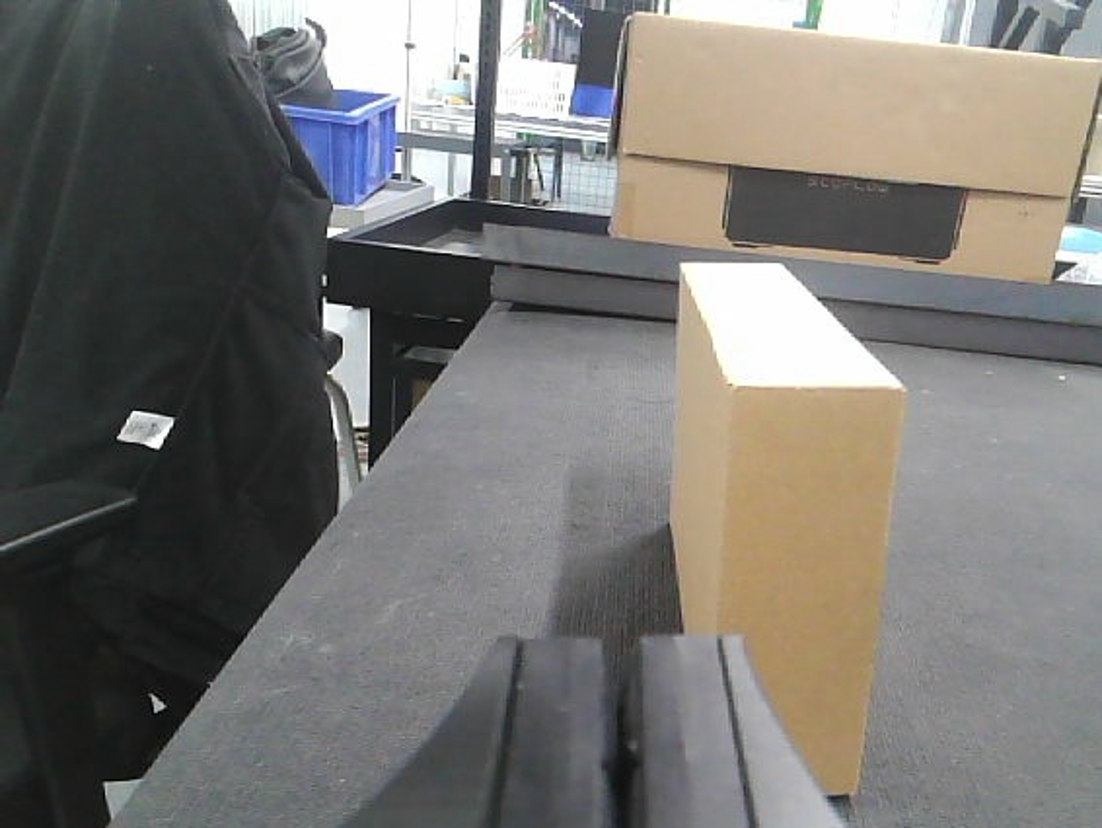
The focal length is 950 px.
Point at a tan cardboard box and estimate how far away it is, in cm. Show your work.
Location: (828, 147)
Opposite edges: (617, 124), (1079, 172)
Apparent size = sqrt((1079 - 617)**2 + (172 - 124)**2) = 464 px
True size ~ 47.0 cm
Distance = focal length * true size / apparent size = 950 * 47.0 / 464 = 96.2 cm
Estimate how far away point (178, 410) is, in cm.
84.8
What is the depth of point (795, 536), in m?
0.305
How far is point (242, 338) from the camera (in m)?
0.870
